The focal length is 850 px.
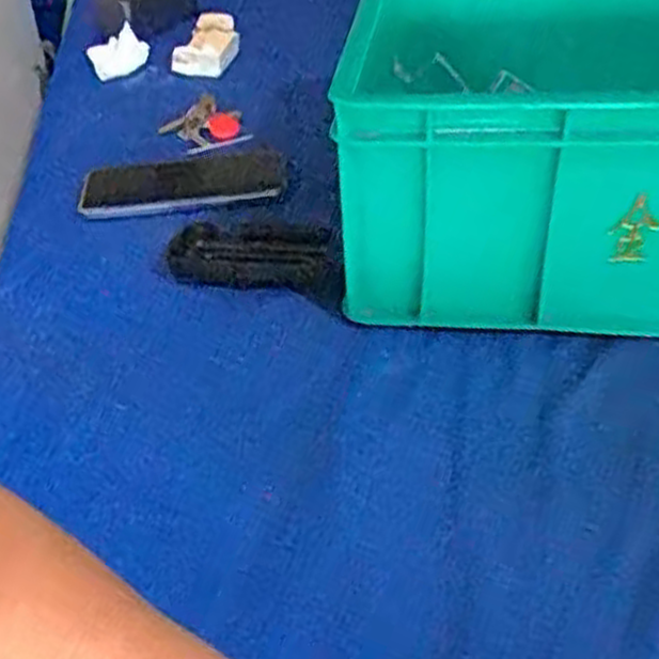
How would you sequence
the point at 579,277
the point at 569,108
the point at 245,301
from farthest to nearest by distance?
the point at 245,301 → the point at 579,277 → the point at 569,108

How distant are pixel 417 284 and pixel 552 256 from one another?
0.259ft

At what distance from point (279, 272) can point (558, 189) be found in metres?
0.199

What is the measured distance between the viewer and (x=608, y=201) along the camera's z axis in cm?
46.4

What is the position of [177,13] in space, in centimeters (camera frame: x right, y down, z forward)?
(-18.4, -38.2, 104.0)

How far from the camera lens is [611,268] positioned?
49.2 cm

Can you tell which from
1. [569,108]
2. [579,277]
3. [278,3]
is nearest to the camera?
[569,108]

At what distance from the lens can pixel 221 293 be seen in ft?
1.927

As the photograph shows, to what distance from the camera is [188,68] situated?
0.926 metres

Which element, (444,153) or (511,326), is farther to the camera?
(511,326)

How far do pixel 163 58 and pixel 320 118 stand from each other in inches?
15.22

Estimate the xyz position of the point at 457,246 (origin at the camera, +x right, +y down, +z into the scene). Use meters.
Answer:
(0.074, -0.048, 0.499)

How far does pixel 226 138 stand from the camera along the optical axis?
0.782m

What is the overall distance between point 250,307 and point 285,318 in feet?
0.094

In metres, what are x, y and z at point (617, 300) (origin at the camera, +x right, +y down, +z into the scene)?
(0.166, -0.016, 0.502)

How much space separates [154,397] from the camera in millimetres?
622

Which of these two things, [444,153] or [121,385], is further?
[121,385]

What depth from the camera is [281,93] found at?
4.419 ft

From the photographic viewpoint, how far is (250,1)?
1.270 metres

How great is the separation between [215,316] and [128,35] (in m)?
0.481

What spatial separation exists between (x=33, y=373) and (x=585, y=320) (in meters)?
0.414

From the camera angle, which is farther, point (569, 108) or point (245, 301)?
point (245, 301)

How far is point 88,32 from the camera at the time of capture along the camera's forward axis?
1007 millimetres
